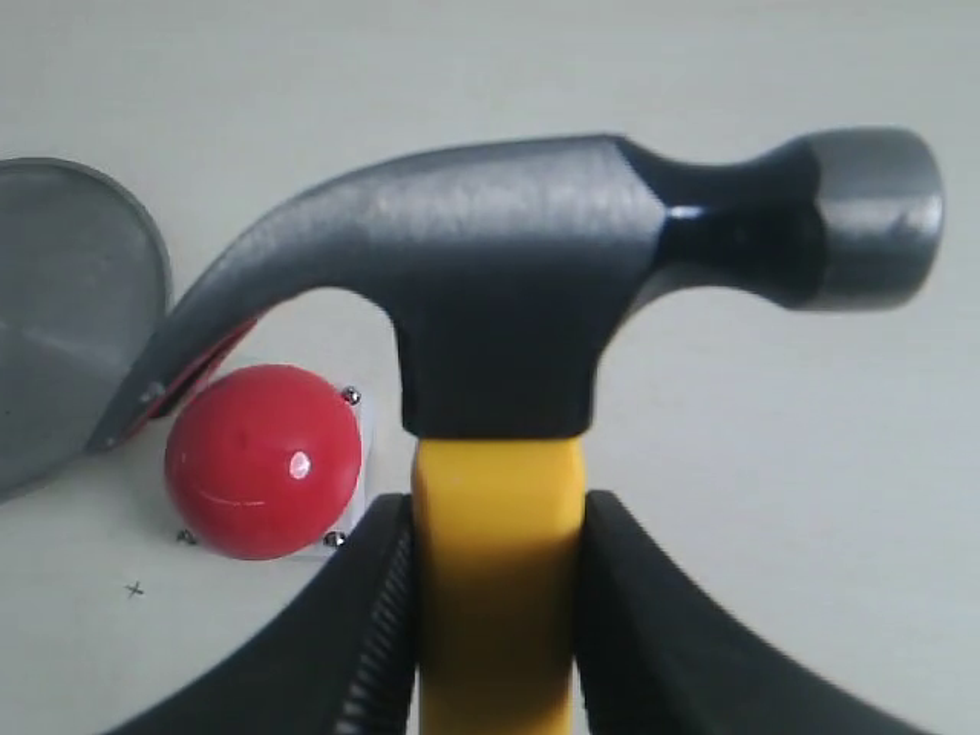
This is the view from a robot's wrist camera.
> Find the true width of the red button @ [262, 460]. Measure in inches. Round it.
Roughly 4 inches
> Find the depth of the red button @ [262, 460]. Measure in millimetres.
Roughly 336 millimetres
